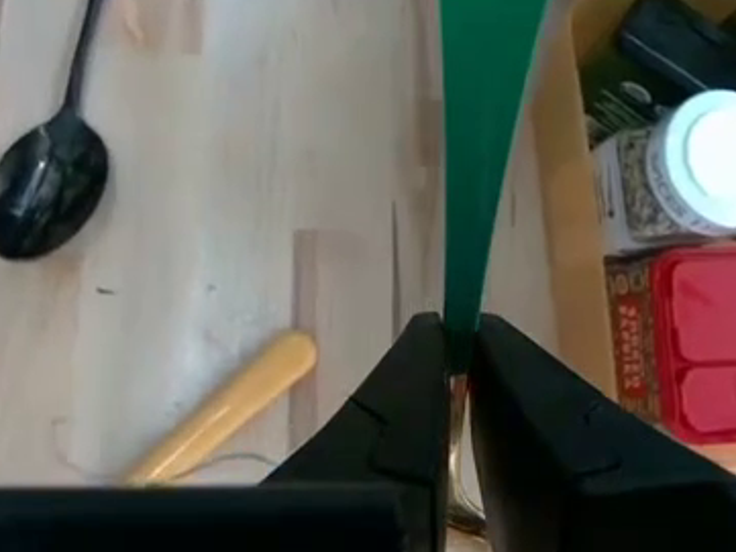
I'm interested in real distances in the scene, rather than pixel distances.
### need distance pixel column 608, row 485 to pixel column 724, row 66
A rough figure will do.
My estimate is 225 millimetres.

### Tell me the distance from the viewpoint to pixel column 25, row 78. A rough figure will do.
293 millimetres, roughly.

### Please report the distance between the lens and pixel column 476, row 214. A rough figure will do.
Estimated at 89 millimetres.

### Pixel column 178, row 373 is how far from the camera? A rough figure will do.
Depth: 283 millimetres.

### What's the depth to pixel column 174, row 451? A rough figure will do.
It's 273 millimetres away.

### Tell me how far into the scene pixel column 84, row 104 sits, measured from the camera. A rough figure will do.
Approximately 293 millimetres.

